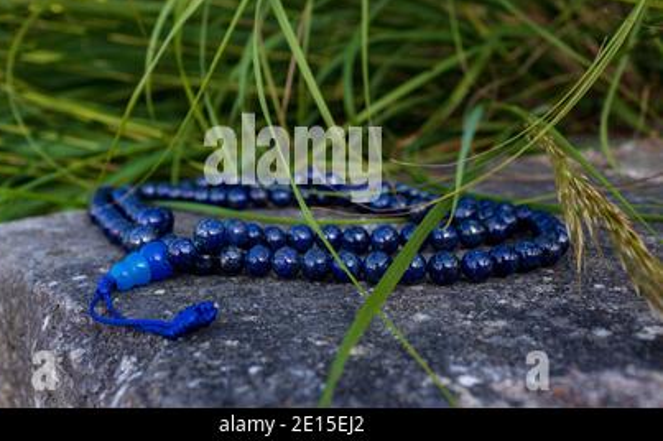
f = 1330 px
I need to know: is the knotted blue cord over 200 mm from the camera? Return a boolean.
true
Depth-wise, which is further back, the spot at pixel (523, 344) or the blue prayer bead necklace?
blue prayer bead necklace
is the spot at pixel (214, 354) behind the spot at pixel (208, 242) depth-wise
Return a boolean.
false
Camera distance of the spot at pixel (206, 277)? (Unit: mm)
411
Based on this photo, what's the distance between the spot at pixel (206, 277) and the blue prayer bead necklace at (303, 247)? (Unit: mm)
32
